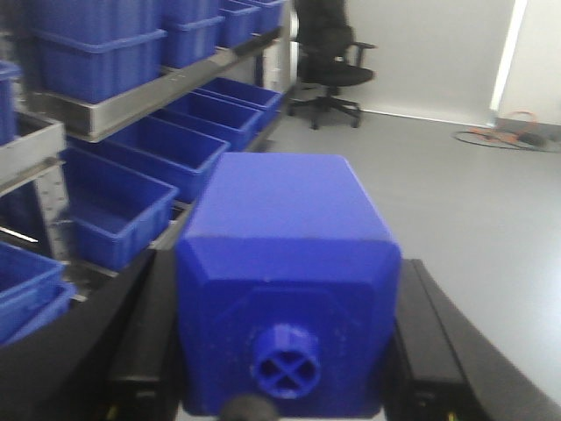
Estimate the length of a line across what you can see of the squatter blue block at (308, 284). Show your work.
Real span: about 4.3 cm
Edge pixels: (177, 282), (397, 287)
Apparent span = sqrt((397 - 177)^2 + (287 - 282)^2) = 220 px
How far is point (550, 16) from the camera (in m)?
2.920
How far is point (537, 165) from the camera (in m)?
2.769
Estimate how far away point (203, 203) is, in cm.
10.1
